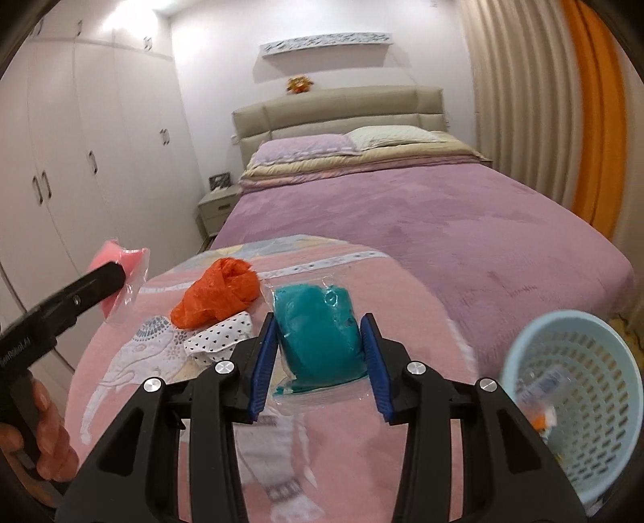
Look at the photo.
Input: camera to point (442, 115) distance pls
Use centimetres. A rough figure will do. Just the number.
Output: 180
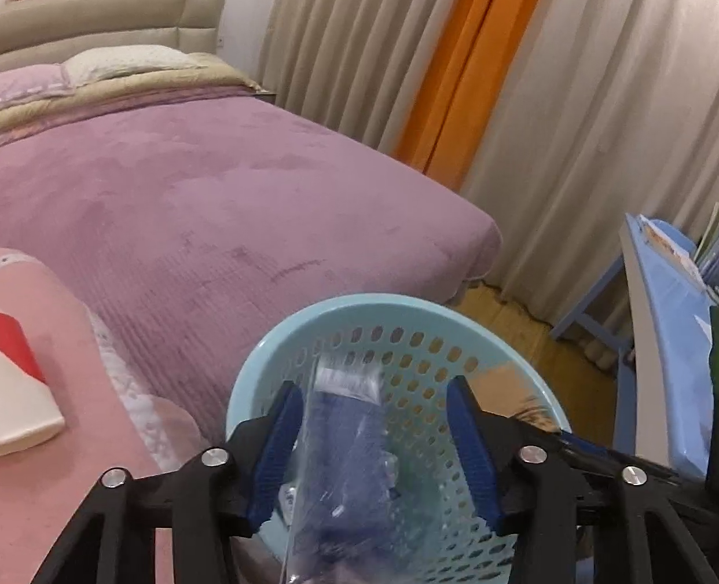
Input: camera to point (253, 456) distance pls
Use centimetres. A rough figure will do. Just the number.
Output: 7
